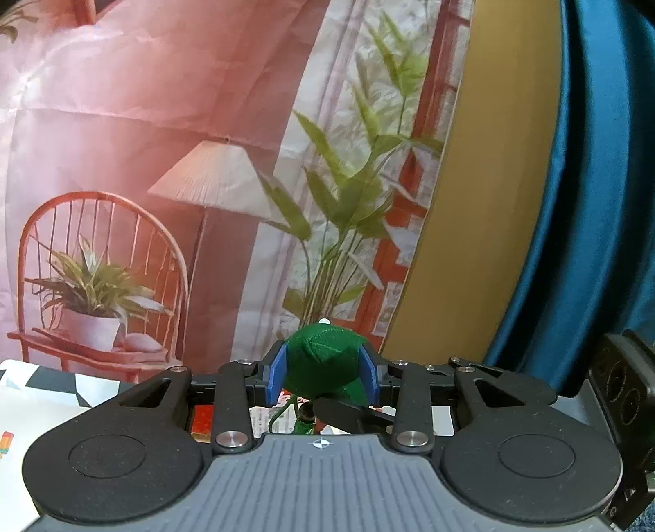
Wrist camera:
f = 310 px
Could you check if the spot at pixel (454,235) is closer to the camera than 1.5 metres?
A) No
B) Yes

B)

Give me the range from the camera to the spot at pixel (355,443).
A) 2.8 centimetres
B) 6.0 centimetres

B)

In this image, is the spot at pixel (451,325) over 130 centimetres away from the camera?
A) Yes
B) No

B)

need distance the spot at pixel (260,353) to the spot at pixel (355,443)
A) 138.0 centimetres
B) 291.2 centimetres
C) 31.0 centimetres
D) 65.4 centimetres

D)

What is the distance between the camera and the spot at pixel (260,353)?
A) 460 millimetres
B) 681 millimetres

B)

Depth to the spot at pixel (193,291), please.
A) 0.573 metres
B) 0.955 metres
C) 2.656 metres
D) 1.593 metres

A)

